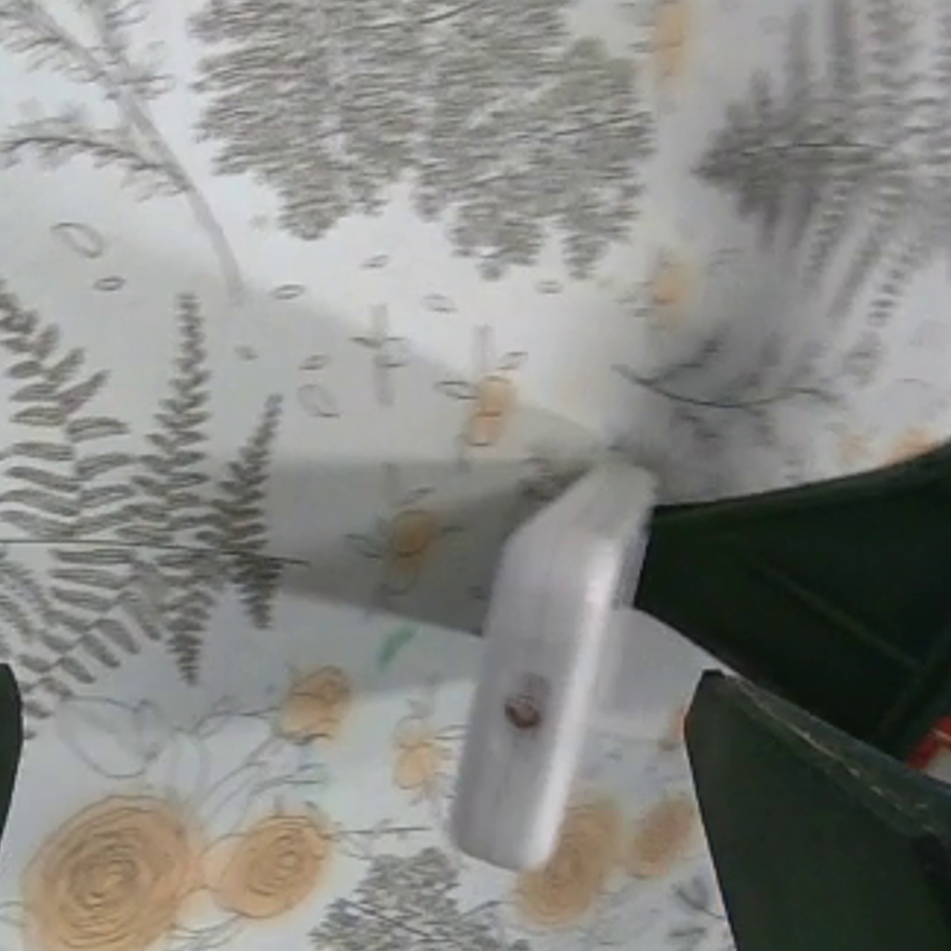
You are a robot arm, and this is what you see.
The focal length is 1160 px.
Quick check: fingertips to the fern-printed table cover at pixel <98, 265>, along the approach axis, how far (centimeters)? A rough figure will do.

9 cm.

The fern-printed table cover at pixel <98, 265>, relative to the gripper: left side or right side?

Left.

